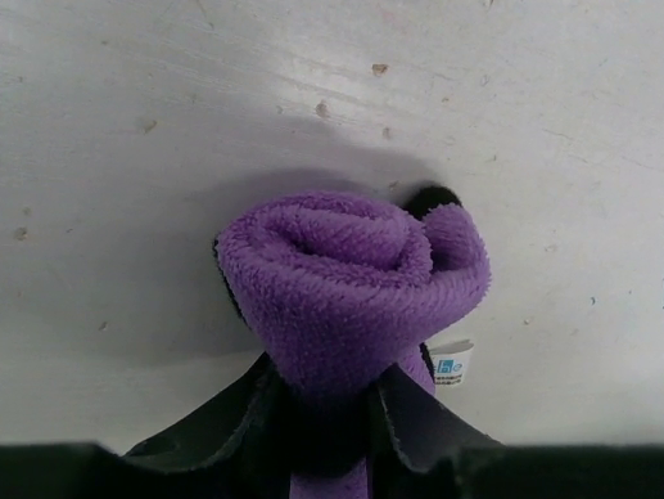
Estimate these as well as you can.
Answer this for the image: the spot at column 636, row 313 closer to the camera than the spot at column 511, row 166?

No.

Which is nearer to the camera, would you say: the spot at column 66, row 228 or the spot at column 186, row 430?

The spot at column 186, row 430 sits closer.

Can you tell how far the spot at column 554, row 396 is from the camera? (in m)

Estimated at 0.235 m.

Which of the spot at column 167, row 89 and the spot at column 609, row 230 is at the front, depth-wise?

The nearer one is the spot at column 167, row 89.

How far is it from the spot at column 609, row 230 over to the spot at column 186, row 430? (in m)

Just about 0.154 m.

